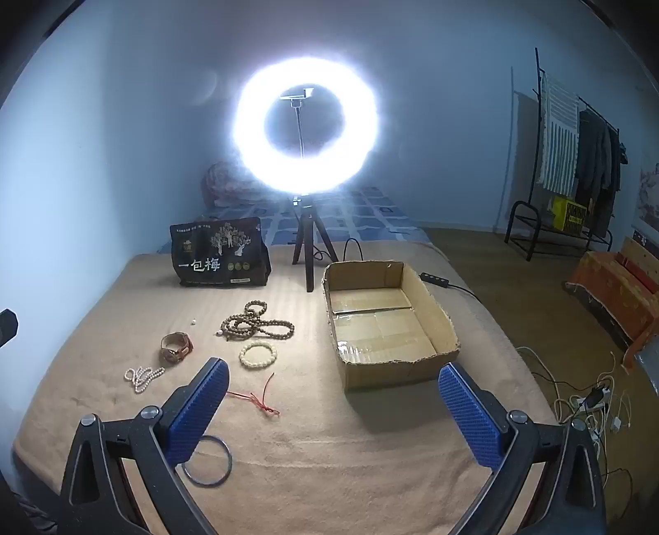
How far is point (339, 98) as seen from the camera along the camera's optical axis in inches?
14.53

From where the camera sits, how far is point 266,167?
1.500 ft

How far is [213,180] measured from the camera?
43.76 inches

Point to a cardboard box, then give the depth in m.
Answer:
(387, 329), 0.419 m

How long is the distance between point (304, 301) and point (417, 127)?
1.619 metres

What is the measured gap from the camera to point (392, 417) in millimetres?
286

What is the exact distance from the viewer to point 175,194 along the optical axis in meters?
0.886

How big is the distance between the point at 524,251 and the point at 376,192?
127.9cm

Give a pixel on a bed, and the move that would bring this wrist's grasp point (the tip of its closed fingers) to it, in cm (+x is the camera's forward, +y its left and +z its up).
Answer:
(370,452), offset (11.7, -4.4, -15.7)

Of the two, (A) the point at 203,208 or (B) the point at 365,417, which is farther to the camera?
(A) the point at 203,208

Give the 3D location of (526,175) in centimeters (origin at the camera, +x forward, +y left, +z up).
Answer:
(157.4, -170.1, 97.4)

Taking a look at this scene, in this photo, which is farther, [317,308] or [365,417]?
[317,308]

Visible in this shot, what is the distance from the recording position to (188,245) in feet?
1.688

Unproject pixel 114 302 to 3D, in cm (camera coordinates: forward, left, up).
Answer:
(47.6, 56.1, -4.2)

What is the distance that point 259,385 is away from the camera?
1.080ft

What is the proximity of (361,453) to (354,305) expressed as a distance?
280mm

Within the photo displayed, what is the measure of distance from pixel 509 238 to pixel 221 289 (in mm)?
2149

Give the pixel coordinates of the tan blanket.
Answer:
(321, 444)

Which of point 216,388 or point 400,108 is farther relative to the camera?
point 400,108

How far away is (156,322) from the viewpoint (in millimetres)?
430
